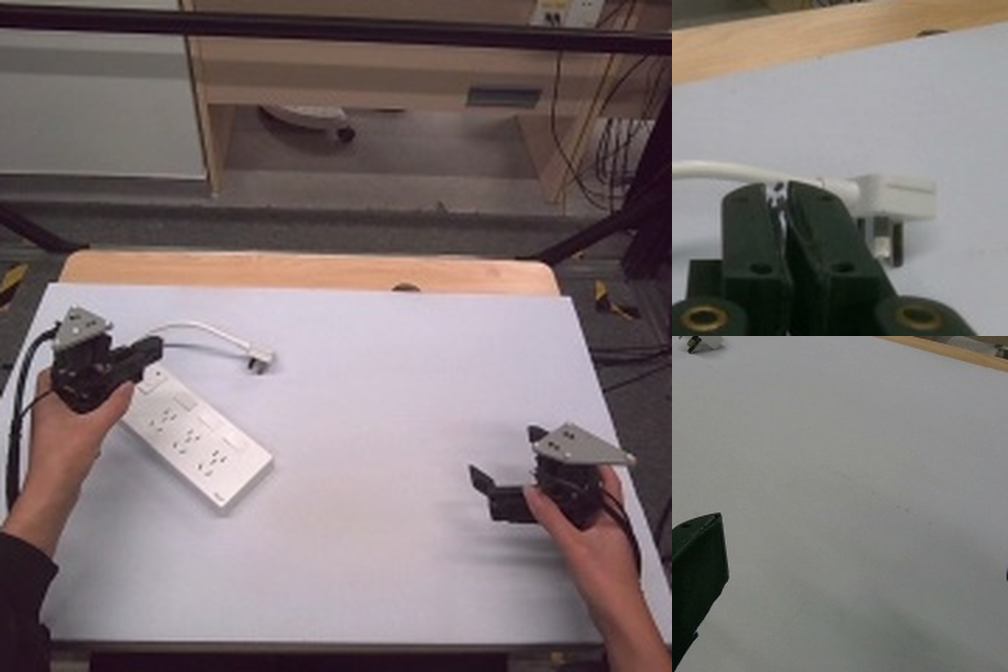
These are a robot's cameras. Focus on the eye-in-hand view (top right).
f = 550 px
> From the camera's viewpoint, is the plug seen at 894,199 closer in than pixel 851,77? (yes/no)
Yes.
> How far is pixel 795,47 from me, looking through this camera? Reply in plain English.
The estimated depth of pixel 795,47 from the camera is 16.9 in.
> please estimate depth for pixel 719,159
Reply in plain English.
Measured from the camera, pixel 719,159 is 11.0 in away.
